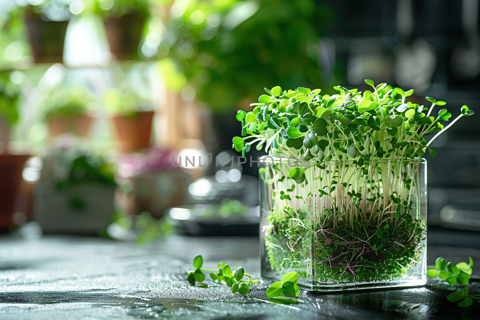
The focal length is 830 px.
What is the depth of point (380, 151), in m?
0.54
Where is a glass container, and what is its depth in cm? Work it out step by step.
Location: (344, 222)
Opposite edges: (260, 216), (426, 229)
Size in the image = √((426 − 260)² + (229 − 216)²) = 167 px
Actual size ≈ 10.8 cm
Depth = focal length × actual size / size in the image = 830 × 10.8 / 167 = 53.7 cm
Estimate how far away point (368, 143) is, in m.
0.54
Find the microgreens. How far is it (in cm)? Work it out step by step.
Location: (342, 125)
Opposite edges: (242, 127), (472, 114)
Size in the image = √((472 − 242)² + (127 − 114)²) = 230 px
Actual size ≈ 15.0 cm
Depth = focal length × actual size / size in the image = 830 × 15.0 / 230 = 54.1 cm
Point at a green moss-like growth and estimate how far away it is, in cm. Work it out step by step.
Location: (344, 248)
Opposite edges: (268, 248), (421, 250)
Size in the image = √((421 − 268)² + (250 − 248)²) = 153 px
Actual size ≈ 9.9 cm
Depth = focal length × actual size / size in the image = 830 × 9.9 / 153 = 53.7 cm
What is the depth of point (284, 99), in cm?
54.7
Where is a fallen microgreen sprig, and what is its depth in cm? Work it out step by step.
Location: (223, 276)
Opposite edges: (188, 271), (259, 282)
Size in the image = √((259 − 188)² + (282 − 271)²) = 72 px
Actual size ≈ 4.9 cm
Depth = focal length × actual size / size in the image = 830 × 4.9 / 72 = 56.5 cm
